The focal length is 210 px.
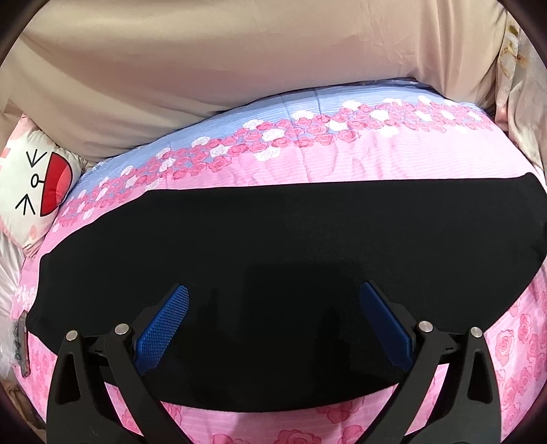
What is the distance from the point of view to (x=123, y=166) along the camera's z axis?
0.401 meters

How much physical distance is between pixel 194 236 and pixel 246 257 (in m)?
0.065

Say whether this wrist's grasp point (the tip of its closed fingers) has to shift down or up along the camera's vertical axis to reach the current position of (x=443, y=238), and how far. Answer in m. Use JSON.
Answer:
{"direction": "up", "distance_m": 0.020}

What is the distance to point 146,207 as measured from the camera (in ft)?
0.771

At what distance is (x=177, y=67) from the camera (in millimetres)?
263

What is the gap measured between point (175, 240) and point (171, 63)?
0.303 m

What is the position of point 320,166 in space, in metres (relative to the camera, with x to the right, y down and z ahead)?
(0.057, -0.069, 0.245)

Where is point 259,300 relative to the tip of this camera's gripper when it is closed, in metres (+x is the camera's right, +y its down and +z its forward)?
(-0.010, 0.025, 0.024)

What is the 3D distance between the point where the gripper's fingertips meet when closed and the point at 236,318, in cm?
5.1

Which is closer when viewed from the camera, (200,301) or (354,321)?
(354,321)

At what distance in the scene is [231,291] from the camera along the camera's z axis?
163 millimetres

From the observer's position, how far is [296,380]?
0.110m

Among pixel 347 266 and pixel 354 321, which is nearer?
pixel 354 321

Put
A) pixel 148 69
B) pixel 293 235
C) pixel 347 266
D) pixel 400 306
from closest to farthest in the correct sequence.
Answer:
1. pixel 400 306
2. pixel 347 266
3. pixel 293 235
4. pixel 148 69

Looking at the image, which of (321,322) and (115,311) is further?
(115,311)

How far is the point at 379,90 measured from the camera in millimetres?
355

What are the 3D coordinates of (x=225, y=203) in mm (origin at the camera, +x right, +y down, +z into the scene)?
(-51, -20, 222)

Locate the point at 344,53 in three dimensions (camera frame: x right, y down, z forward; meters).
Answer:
(0.130, -0.309, 0.274)

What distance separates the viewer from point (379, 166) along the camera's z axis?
22.6cm

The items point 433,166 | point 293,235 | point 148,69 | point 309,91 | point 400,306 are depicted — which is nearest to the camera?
point 400,306

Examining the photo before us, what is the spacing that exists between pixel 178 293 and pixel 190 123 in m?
0.430

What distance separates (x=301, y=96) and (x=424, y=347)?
1.470 feet

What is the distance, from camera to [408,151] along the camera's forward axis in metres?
0.236

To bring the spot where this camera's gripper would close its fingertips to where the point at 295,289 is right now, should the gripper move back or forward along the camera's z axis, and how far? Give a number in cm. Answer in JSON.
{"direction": "forward", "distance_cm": 2.4}

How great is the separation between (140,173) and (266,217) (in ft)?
0.998

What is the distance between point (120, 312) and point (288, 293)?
0.177 metres

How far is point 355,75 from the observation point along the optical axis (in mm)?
336
